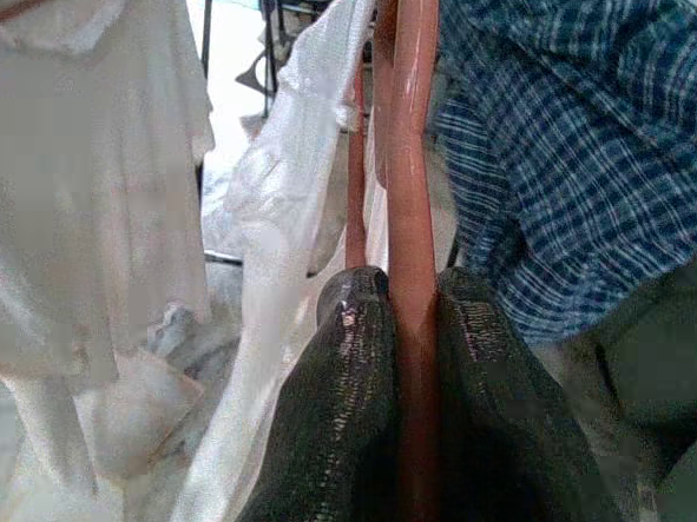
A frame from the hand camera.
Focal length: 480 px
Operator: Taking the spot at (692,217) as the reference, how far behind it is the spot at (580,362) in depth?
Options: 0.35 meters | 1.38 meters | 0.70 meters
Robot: 0.70 meters
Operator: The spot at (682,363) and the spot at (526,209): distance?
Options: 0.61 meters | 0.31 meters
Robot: 0.61 meters
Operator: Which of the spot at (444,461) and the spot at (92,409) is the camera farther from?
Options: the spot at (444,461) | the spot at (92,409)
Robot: the spot at (92,409)
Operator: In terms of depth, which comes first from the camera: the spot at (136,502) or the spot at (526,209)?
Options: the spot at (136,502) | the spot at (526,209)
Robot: the spot at (526,209)
